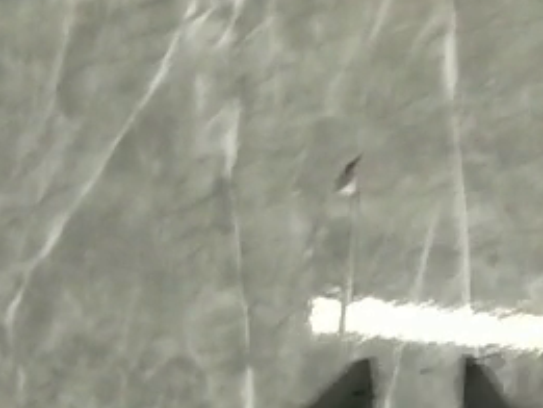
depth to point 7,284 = 42 centimeters
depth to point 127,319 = 37 centimeters
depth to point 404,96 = 31 centimeters
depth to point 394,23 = 31 centimeters
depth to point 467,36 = 30 centimeters
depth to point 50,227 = 41 centimeters
